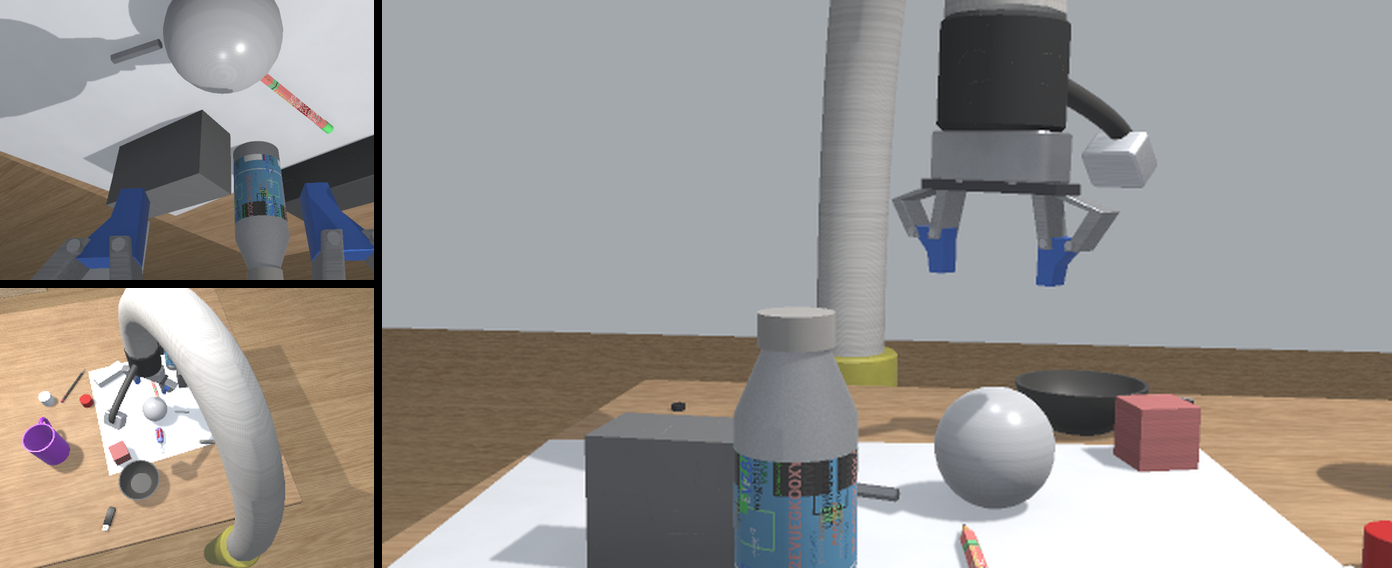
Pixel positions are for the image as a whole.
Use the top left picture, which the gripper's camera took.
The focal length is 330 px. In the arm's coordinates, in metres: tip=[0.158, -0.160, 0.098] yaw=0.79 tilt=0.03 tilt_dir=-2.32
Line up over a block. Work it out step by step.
Block: at (176, 165)
Spot straight below the gripper: (223, 82)
Gap right in the picture ~ -0.040 m
Gap up in the picture ~ -0.114 m
Picture right, in the arm's axes = (cos(yaw), sin(yaw)) = (cos(0.79), sin(0.79)) = (0.704, 0.710)
Picture up, in the arm's axes = (-sin(yaw), cos(yaw)) = (-0.710, 0.704)
Move = gap right * picture right + gap up * picture up = -0.040 * (0.704, 0.710) + (-0.114) * (-0.710, 0.704) = (0.053, -0.109) m
Goal = tip + move = (0.158, -0.160) + (0.053, -0.109) = (0.211, -0.269) m
Distance to move = sqrt(0.053**2 + (-0.109)**2) = 0.121 m
Lined up already (within 0.02 m)? 0.121 >= 0.02, so no
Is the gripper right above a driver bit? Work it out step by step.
Driver bit: at (137, 51)
Spot straight below the gripper: (223, 82)
Gap right in the picture ~ -0.062 m
Gap up in the picture ~ -0.029 m (measured in the arm's xy plane; from this camera angle, the point appears above the landing spot)
Picture right, in the arm's axes = (cos(yaw), sin(yaw)) = (cos(0.79), sin(0.79)) = (0.704, 0.710)
Picture up, in the arm's axes = (-sin(yaw), cos(yaw)) = (-0.710, 0.704)
Move = gap right * picture right + gap up * picture up = -0.062 * (0.704, 0.710) + (-0.029) * (-0.710, 0.704) = (-0.023, -0.064) m
Goal = tip + move = (0.158, -0.160) + (-0.023, -0.064) = (0.135, -0.224) m
Distance to move = sqrt((-0.023)**2 + (-0.064)**2) = 0.068 m
Lined up (within 0.02 m)? 0.068 >= 0.02, so no
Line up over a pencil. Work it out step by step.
Pencil: at (297, 102)
Spot straight below the gripper: (223, 82)
Gap right in the picture ~ 0.060 m
Gap up in the picture ~ -0.084 m
Picture right, in the arm's axes = (cos(yaw), sin(yaw)) = (cos(0.79), sin(0.79)) = (0.704, 0.710)
Picture up, in the arm's axes = (-sin(yaw), cos(yaw)) = (-0.710, 0.704)
Move = gap right * picture right + gap up * picture up = 0.060 * (0.704, 0.710) + (-0.084) * (-0.710, 0.704) = (0.102, -0.017) m
Goal = tip + move = (0.158, -0.160) + (0.102, -0.017) = (0.260, -0.177) m
Distance to move = sqrt(0.102**2 + (-0.017)**2) = 0.103 m
Lined up already (within 0.02 m)? 0.103 >= 0.02, so no
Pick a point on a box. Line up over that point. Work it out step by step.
Box: at (351, 174)
Spot straight below the gripper: (223, 82)
Gap right in the picture ~ 0.119 m
Gap up in the picture ~ -0.162 m
Picture right, in the arm's axes = (cos(yaw), sin(yaw)) = (cos(0.79), sin(0.79)) = (0.704, 0.710)
Picture up, in the arm's axes = (-sin(yaw), cos(yaw)) = (-0.710, 0.704)
Move = gap right * picture right + gap up * picture up = 0.119 * (0.704, 0.710) + (-0.162) * (-0.710, 0.704) = (0.199, -0.030) m
Goal = tip + move = (0.158, -0.160) + (0.199, -0.030) = (0.357, -0.190) m
Distance to move = sqrt(0.199**2 + (-0.030)**2) = 0.201 m
Lined up already (within 0.02 m)? 0.201 >= 0.02, so no
